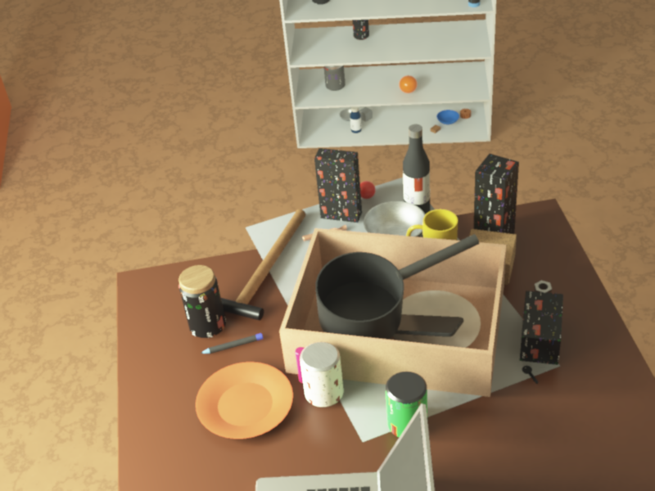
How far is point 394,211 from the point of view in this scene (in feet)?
7.365

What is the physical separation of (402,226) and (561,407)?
59.8 cm

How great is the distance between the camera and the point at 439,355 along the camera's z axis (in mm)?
1809

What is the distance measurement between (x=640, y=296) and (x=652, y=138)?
0.915 metres

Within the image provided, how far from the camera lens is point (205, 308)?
6.446ft

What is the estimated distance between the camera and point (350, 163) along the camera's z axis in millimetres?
2150

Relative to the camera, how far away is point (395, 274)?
191.8 cm

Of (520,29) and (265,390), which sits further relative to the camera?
(520,29)

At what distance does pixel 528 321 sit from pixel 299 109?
93.47 inches

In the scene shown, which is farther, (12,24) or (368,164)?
(12,24)

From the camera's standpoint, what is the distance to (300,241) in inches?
87.75

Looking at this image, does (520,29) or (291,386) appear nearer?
(291,386)

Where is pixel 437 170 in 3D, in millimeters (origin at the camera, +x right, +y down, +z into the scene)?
(437, -297, 3890)

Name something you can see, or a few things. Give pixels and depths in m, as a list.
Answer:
- bottle (417, 171): 2.169 m
- bowl (394, 218): 2.245 m

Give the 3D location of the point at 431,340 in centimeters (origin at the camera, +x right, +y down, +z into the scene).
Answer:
(20.7, 19.1, 196.4)

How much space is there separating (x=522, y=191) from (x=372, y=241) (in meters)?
1.832

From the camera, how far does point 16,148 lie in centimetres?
423.4

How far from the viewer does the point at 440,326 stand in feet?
6.274
